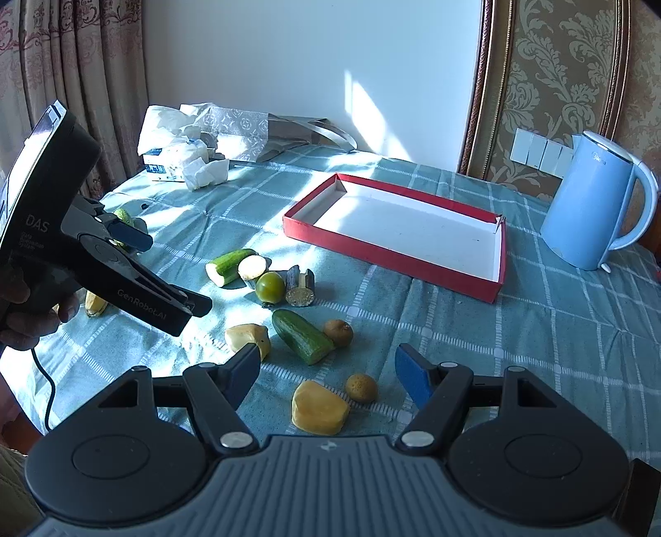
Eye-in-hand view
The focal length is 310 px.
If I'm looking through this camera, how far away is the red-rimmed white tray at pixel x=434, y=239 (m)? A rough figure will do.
0.46 meters
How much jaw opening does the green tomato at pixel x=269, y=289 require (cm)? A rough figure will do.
3 centimeters
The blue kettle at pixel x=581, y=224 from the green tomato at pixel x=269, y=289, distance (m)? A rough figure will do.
0.52 meters
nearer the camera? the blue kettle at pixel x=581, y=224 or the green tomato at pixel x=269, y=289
the green tomato
